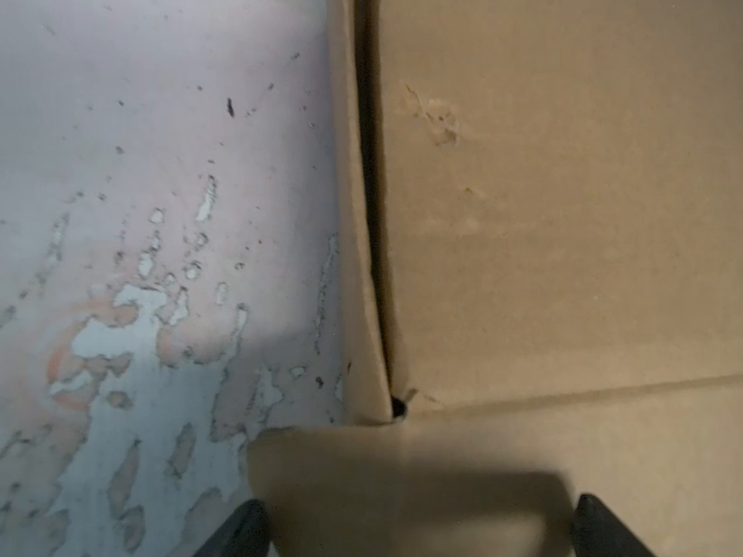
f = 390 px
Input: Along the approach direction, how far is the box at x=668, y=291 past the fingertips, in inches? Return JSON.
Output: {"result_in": 1.6}
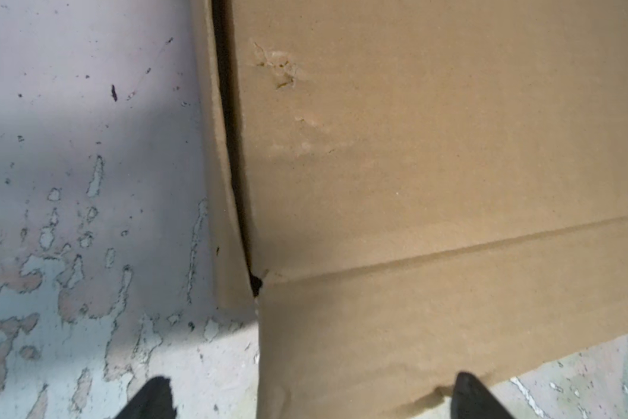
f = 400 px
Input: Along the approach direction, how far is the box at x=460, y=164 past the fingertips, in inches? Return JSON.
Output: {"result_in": 3.3}
